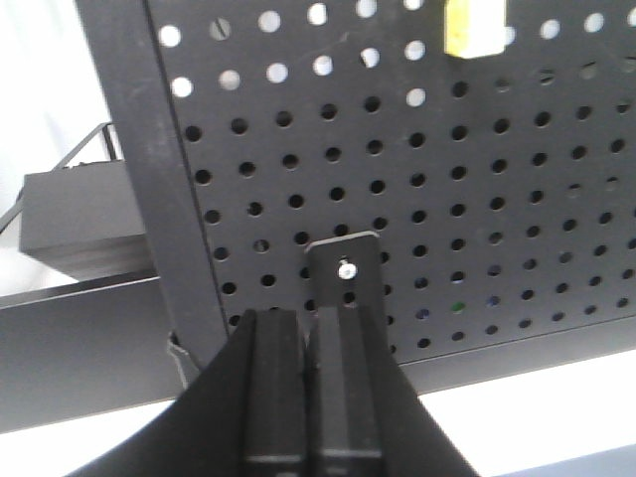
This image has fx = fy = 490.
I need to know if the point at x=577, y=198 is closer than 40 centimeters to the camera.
Yes
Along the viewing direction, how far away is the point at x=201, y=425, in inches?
I'd estimate 2.7 inches.
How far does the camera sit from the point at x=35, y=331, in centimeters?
Looks like 22.6 centimeters.
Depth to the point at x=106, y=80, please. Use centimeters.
It's about 15.7 centimeters away.
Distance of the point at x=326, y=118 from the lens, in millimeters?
Around 175 millimeters.
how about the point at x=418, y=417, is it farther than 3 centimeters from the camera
Yes
